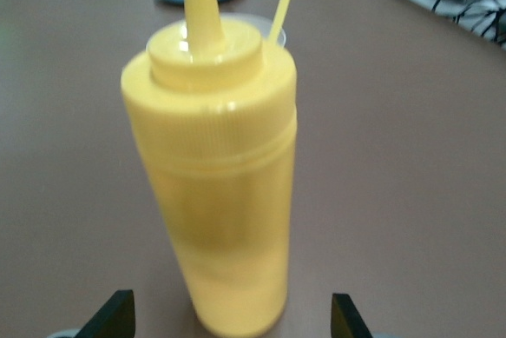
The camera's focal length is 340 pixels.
(1) I want to point straight at the yellow bottle at (212,167). In my camera view, up or down?
A. down
B. up
Solution: B. up
(2) The yellow bottle at (212,167), left or right of the fingertips, and how much?
Solution: left by 0.4 cm
(3) Along the viewing direction, how far away is the yellow bottle at (212,167)?
A. 10.3 cm
B. 3.1 cm
C. 5.7 cm
Solution: A. 10.3 cm
